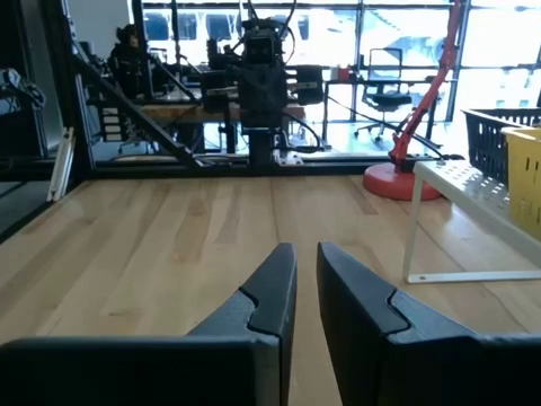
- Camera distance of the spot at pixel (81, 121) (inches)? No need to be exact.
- 27in
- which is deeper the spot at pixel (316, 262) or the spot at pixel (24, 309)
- The spot at pixel (316, 262)
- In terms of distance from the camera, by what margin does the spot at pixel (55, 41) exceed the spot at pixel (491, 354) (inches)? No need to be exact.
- 24in
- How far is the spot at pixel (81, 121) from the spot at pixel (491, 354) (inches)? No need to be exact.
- 30in
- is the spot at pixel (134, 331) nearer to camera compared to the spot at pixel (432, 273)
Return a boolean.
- True
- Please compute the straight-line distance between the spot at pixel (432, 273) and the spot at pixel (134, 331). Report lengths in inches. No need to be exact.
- 13in
